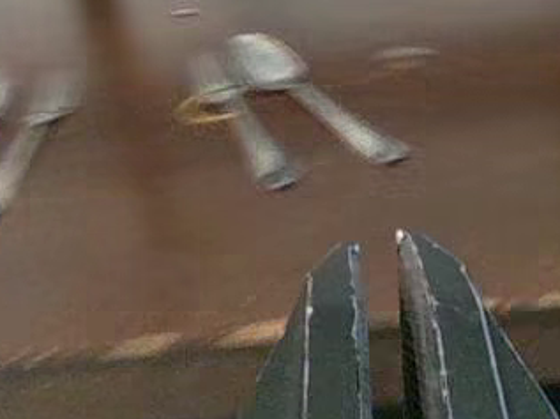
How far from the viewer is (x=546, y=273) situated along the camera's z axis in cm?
28.4

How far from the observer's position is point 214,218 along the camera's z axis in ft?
1.122

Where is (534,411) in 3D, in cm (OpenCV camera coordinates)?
(2.6, 2.1, 7.4)

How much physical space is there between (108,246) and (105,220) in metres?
0.022

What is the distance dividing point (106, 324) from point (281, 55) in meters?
0.239

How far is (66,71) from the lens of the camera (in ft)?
1.623

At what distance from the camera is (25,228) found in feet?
1.155

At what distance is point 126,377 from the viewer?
0.928 feet

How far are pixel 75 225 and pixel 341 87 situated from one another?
17.7 cm

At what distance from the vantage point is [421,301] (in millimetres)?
88

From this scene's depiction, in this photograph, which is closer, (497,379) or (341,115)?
(497,379)

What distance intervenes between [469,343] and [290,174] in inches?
11.18

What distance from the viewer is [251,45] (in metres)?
0.482

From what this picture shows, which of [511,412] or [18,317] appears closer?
[511,412]

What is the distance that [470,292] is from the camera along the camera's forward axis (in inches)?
3.55

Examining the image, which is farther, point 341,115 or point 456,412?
point 341,115

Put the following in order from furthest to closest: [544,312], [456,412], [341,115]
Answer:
[341,115]
[544,312]
[456,412]

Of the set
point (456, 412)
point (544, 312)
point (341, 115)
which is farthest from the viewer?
point (341, 115)

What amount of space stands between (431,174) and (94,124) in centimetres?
20.4

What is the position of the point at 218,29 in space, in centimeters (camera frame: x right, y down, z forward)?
(-4.6, -13.3, 52.5)

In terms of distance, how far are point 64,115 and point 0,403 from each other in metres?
0.201

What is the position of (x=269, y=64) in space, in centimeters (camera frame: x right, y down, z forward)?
(-0.7, -9.2, 45.3)

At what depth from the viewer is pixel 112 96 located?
0.454m
